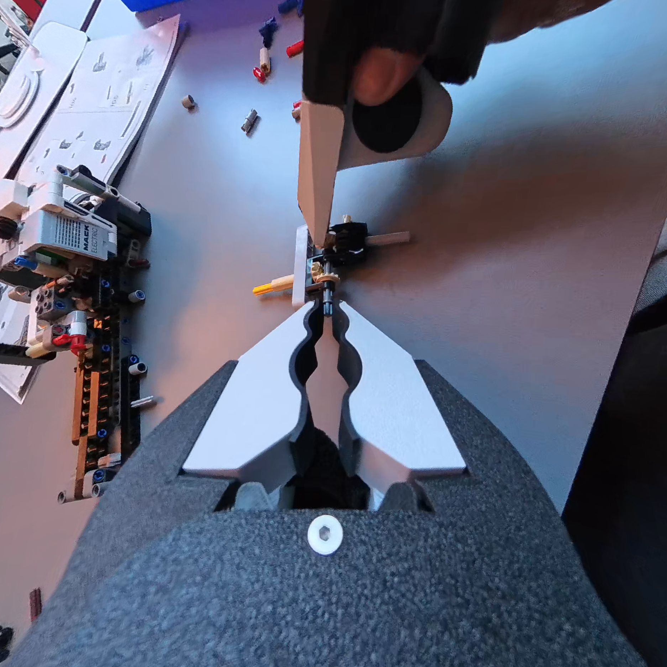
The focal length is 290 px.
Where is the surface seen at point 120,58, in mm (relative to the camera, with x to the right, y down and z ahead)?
(-227, -291, 302)

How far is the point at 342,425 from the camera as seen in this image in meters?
0.082

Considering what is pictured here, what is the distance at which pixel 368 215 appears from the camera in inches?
6.47

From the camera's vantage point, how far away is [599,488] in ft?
0.352

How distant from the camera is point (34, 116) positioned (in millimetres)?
347

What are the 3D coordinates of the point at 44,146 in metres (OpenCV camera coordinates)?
(-0.325, -0.209, 0.317)

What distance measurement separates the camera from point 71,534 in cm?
19.2

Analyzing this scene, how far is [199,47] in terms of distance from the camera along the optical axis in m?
0.259

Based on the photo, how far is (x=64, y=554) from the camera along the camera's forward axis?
19.1 centimetres

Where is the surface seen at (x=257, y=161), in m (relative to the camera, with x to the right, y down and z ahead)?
(-0.055, -0.123, 0.204)

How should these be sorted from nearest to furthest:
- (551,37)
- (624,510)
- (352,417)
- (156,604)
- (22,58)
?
(156,604)
(352,417)
(624,510)
(551,37)
(22,58)

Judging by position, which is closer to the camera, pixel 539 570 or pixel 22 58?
pixel 539 570

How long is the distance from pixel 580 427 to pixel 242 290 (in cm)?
18.4

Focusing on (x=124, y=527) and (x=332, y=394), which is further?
(x=332, y=394)

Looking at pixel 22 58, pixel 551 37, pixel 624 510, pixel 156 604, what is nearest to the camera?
pixel 156 604

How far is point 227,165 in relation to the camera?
0.214m

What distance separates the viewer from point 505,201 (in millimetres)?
140

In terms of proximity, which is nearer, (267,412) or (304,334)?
(267,412)

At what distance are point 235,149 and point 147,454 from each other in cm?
22.6

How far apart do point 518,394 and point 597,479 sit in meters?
0.038

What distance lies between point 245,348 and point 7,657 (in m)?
0.270

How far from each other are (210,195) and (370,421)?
0.215 meters

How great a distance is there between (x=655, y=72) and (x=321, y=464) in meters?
0.232
